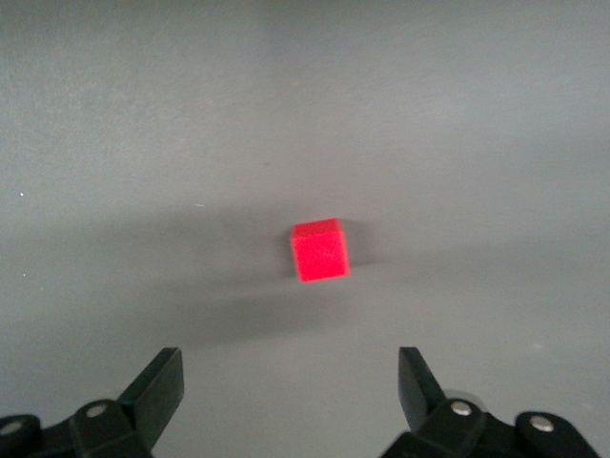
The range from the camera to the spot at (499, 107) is 26.9 centimetres.
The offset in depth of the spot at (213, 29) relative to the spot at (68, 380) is -7.0 centimetres.
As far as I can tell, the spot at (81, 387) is 32.6 centimetres from the camera.
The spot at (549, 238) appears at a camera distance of 29.5 centimetres.
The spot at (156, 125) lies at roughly 26.9 centimetres from the camera.
